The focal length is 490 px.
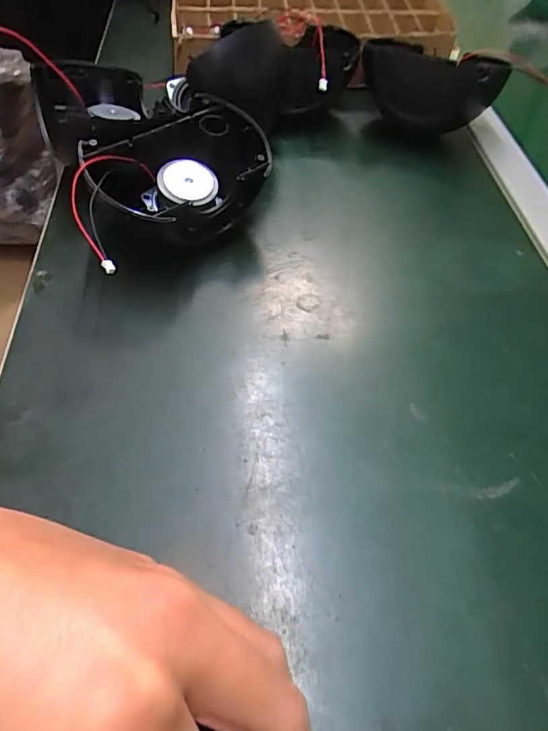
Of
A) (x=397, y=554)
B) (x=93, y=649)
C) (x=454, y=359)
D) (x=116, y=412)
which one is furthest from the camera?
(x=454, y=359)

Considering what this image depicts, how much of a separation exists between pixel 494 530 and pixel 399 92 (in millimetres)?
432

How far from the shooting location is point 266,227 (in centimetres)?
40.1

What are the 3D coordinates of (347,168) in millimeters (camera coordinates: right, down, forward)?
(70, -187, 467)

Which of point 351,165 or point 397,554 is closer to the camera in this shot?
point 397,554

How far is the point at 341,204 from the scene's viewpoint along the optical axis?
0.432 metres

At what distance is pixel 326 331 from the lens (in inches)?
13.42

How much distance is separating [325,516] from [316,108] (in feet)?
1.324

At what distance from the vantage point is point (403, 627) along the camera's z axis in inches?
9.08

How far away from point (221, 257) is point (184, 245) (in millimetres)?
31

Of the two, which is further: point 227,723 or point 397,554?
point 397,554

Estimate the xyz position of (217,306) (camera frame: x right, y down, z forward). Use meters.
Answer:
(-0.040, -0.042, 0.352)

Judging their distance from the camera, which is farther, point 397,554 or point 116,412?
point 116,412

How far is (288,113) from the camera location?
18.63 inches

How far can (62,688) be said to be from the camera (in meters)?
0.102

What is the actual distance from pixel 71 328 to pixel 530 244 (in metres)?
0.364

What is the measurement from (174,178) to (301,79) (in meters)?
0.190

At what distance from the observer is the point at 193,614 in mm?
124

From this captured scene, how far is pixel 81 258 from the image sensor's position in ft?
1.219

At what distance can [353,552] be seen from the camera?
0.251 meters

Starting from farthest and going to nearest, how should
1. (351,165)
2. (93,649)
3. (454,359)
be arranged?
1. (351,165)
2. (454,359)
3. (93,649)

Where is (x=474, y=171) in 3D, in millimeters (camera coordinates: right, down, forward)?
(187, -180, 458)

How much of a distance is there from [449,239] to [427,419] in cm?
17.8
